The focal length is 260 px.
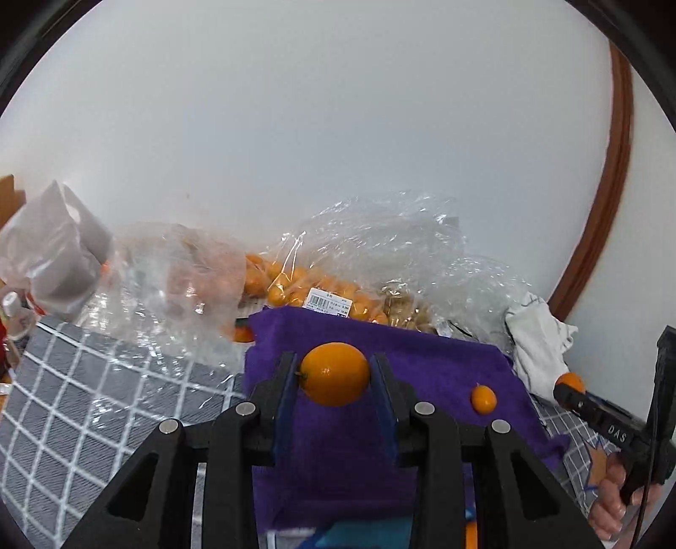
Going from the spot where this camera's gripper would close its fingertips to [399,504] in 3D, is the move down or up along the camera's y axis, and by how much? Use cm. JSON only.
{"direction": "down", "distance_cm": 11.4}

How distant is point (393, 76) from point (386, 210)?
0.21 metres

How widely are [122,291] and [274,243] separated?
237 millimetres

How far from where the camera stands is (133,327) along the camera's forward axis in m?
0.20

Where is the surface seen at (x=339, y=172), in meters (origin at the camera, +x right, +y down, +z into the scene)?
(0.008, -0.177, 0.350)

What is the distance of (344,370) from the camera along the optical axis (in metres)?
0.11

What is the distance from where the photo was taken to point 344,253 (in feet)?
1.19

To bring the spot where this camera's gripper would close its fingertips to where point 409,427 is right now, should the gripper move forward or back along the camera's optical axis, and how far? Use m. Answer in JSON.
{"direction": "back", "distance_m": 0.060}

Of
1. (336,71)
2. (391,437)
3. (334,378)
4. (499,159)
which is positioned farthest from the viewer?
(499,159)

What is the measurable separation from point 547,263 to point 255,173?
26.16 inches

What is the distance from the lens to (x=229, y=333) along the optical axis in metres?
0.25

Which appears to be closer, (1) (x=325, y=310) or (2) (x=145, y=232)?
(2) (x=145, y=232)

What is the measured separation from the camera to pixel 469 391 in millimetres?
292

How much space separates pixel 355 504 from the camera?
130 millimetres

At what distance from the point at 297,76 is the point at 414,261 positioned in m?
0.33

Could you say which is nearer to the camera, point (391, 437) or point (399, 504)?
point (391, 437)

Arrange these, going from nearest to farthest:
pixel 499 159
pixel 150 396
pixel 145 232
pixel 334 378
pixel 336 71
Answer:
1. pixel 334 378
2. pixel 150 396
3. pixel 145 232
4. pixel 336 71
5. pixel 499 159

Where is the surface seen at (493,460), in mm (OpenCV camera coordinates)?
(44, 46, 50)

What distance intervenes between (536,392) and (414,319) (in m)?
0.25

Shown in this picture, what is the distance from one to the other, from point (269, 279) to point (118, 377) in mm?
226

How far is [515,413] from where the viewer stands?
0.26 meters

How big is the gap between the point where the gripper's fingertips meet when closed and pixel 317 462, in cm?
11.3

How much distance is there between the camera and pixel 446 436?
0.06 metres

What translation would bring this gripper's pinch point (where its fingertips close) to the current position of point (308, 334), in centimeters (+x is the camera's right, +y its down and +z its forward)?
(-2.7, 0.9, 14.5)

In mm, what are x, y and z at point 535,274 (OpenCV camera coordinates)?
(490, -47, 492)

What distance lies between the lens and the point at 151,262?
0.740ft

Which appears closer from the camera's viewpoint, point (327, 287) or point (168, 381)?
point (168, 381)
